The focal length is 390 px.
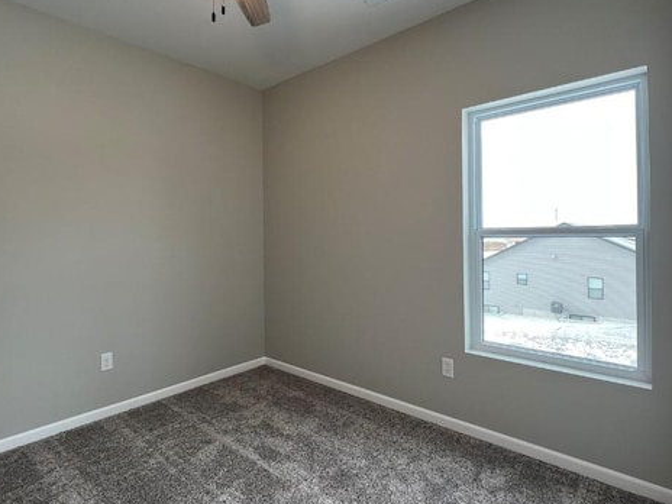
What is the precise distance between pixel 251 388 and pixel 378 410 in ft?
3.60

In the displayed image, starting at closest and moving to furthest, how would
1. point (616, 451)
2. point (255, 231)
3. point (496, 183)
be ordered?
point (616, 451) → point (496, 183) → point (255, 231)

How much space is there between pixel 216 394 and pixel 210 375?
1.04 feet

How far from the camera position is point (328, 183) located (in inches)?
132

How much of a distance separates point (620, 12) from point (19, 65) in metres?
3.45

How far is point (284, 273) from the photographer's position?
3.76 meters

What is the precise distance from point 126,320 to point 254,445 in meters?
1.36

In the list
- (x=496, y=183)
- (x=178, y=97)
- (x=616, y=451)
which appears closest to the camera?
(x=616, y=451)

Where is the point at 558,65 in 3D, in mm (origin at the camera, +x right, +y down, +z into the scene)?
(1217, -1026, 2146)

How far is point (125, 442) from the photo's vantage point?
2509mm

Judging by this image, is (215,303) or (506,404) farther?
(215,303)

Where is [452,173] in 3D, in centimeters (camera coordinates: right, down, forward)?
(77, -53, 260)

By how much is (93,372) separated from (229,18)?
8.70ft

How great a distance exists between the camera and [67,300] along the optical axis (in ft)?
8.73

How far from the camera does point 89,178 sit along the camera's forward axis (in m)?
2.73

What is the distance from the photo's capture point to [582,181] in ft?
7.21

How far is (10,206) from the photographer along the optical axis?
2.39m

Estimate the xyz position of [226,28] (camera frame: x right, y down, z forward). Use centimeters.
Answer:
(-78, -159, 271)

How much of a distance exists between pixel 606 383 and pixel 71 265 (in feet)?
10.9

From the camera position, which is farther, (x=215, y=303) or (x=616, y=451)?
(x=215, y=303)

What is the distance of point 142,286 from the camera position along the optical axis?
9.99 feet

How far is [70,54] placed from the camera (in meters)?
2.60

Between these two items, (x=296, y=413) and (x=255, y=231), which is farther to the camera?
(x=255, y=231)
